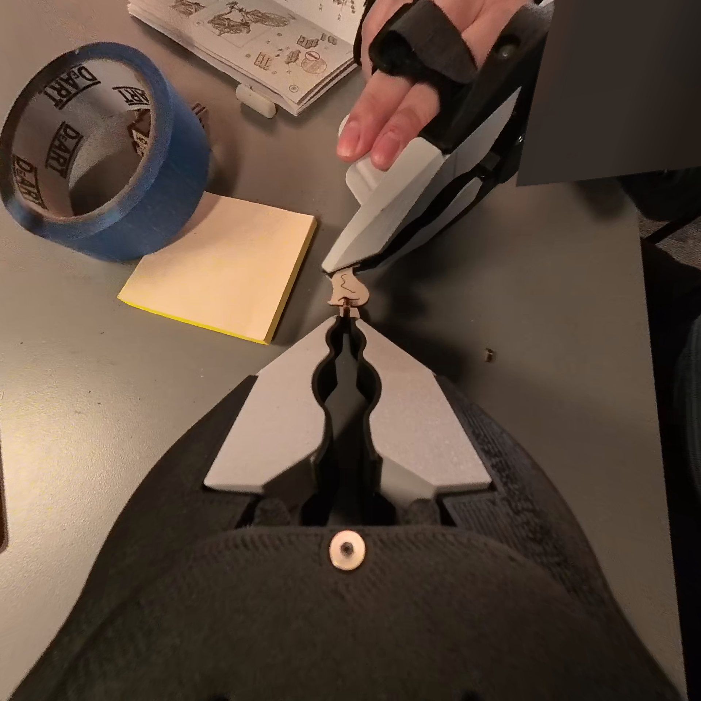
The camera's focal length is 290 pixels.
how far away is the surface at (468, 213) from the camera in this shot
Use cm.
18.8

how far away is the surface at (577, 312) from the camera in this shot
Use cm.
17.1

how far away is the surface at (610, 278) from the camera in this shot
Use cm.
18.0

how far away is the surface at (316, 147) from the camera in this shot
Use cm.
19.7

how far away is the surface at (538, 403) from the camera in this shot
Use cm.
15.2

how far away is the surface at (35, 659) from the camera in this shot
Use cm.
10.9

